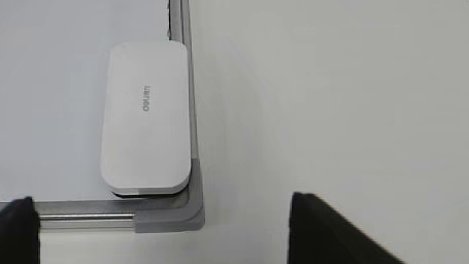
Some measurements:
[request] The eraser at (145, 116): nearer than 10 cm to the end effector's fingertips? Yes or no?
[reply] no
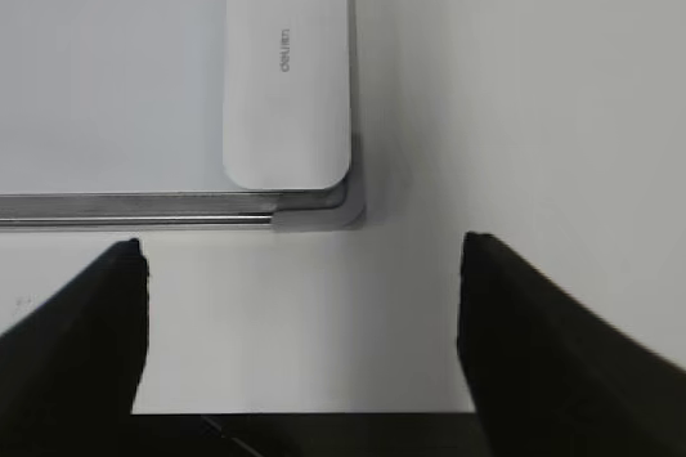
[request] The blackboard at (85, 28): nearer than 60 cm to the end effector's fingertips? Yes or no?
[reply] yes
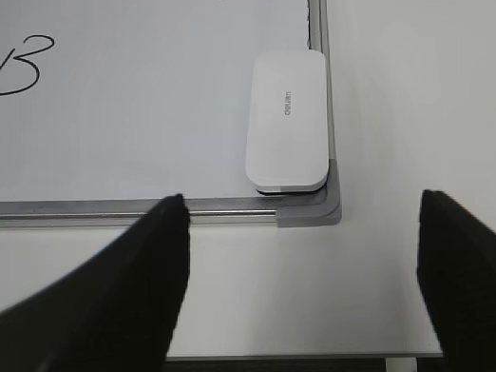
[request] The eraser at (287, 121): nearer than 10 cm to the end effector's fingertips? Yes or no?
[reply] no
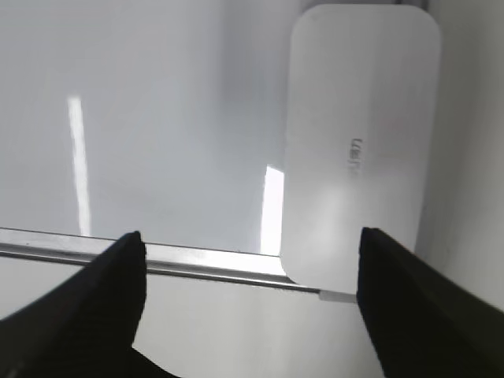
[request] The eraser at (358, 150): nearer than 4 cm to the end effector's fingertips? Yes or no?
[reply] no
